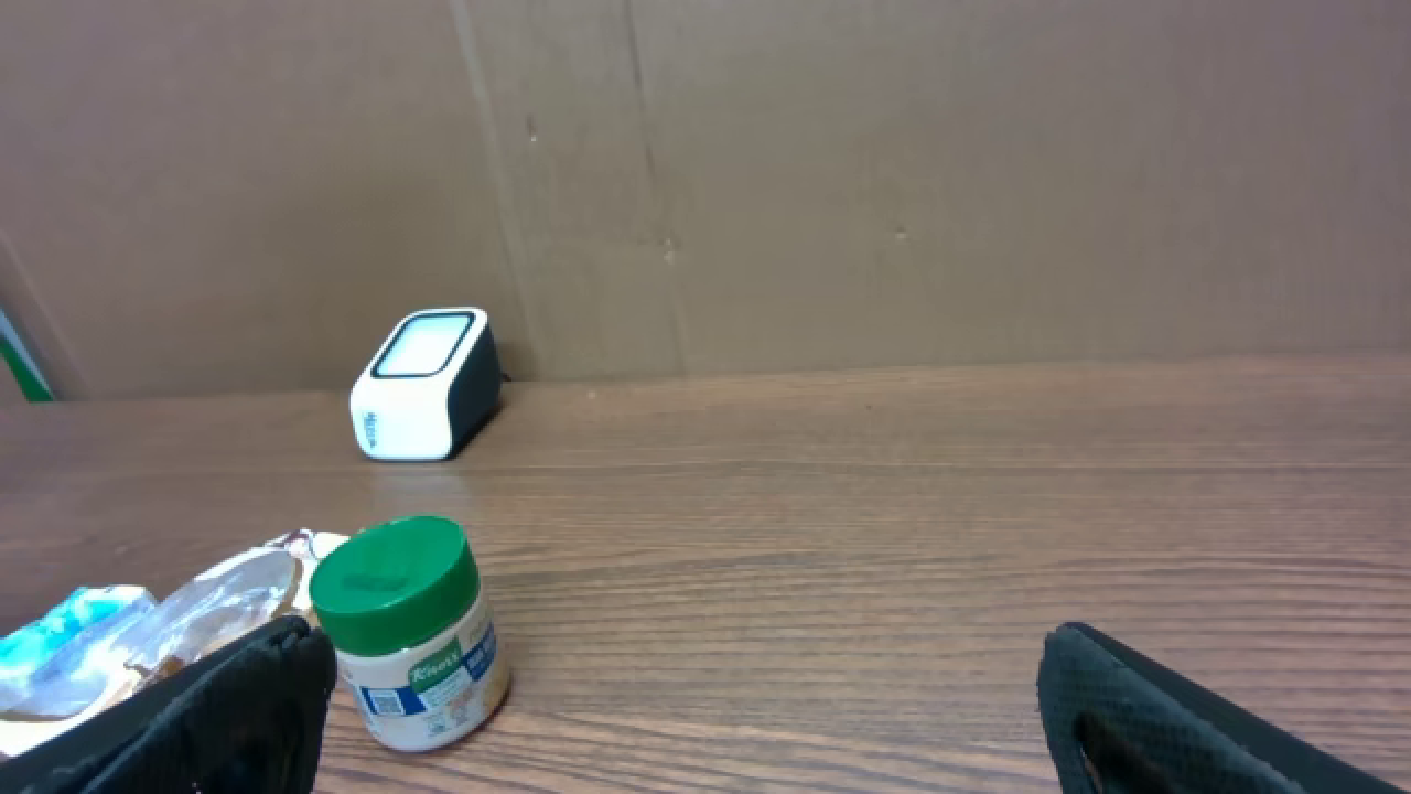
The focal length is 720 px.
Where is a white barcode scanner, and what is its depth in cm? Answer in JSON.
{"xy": [424, 400], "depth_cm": 55.6}
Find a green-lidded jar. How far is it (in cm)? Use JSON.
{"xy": [393, 587], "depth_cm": 29.0}
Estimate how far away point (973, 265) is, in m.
0.572
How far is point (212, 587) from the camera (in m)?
0.394
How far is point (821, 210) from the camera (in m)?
0.580
